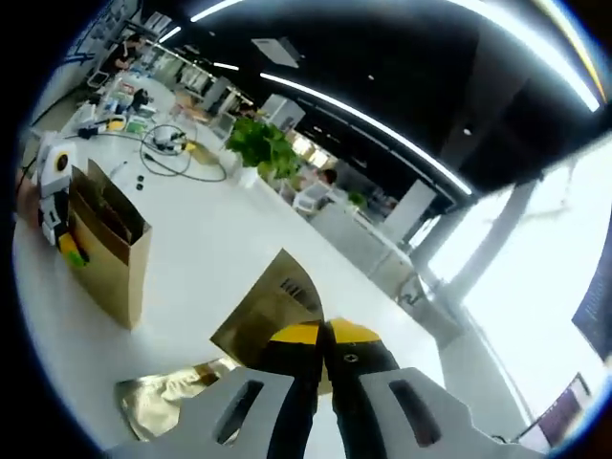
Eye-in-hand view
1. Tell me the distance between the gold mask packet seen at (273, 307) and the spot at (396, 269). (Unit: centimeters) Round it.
Around 284 centimeters, point to point.
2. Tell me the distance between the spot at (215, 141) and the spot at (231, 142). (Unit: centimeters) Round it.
Around 64 centimeters, point to point.
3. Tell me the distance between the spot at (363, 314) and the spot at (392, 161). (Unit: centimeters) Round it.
Around 501 centimeters, point to point.
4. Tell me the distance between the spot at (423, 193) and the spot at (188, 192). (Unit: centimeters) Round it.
Around 530 centimeters, point to point.
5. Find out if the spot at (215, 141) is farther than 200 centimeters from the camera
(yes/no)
No
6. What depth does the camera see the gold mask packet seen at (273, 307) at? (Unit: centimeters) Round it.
Estimated at 12 centimeters.
